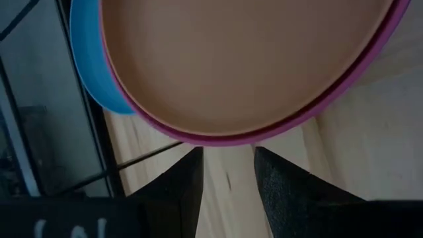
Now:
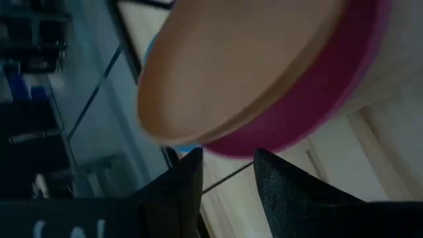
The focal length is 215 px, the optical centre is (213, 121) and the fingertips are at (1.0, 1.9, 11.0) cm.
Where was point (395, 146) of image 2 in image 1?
[335, 145]
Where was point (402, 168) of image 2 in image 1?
[335, 166]
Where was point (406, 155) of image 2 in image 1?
[342, 155]
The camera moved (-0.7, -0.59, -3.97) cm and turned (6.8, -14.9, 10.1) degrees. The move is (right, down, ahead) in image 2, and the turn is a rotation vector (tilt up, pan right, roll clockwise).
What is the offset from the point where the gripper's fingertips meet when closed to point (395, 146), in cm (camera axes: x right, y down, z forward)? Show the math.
In image 1: (335, 145)
Lens distortion: small
Without the rotation = (335, 145) rotated by (-6.8, 14.9, -10.1) degrees = (433, 147)
Parallax in x = 433 - 395 = 38 px
Pixels from centre = 433 - 213 = 220 px
Depth = (focal length * move right - pixels from centre * move ahead) / parallax = (215 * (-0.7) - 220 * (-3.97)) / 38 = (-150.5 - (-873.4)) / 38 = 722.9 / 38 = 19.0 cm
Right of the camera ~ 16.4 cm
Down from the camera ~ 2.3 cm
From the fingertips = (right, down, depth) - fingertips = (16.4, 2.3, 19.0) - (1.0, 1.9, 11.0) = (15.4, 0.4, 8.0) cm
Between the fingers? no
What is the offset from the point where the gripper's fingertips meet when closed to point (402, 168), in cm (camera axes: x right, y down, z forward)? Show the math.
In image 1: (335, 166)
Lens distortion: small
Without the rotation = (335, 166) rotated by (-6.8, 14.9, -10.1) degrees = (441, 173)
Parallax in x = 441 - 402 = 39 px
Pixels from centre = 441 - 213 = 228 px
Depth = (focal length * move right - pixels from centre * move ahead) / parallax = (215 * (-0.7) - 228 * (-3.97)) / 39 = (-150.5 - (-905.16)) / 39 = 754.66 / 39 = 19.4 cm
Right of the camera ~ 17.4 cm
Down from the camera ~ 4.3 cm
From the fingertips = (right, down, depth) - fingertips = (17.4, 4.3, 19.4) - (1.0, 1.9, 11.0) = (16.4, 2.4, 8.4) cm
Between the fingers? no
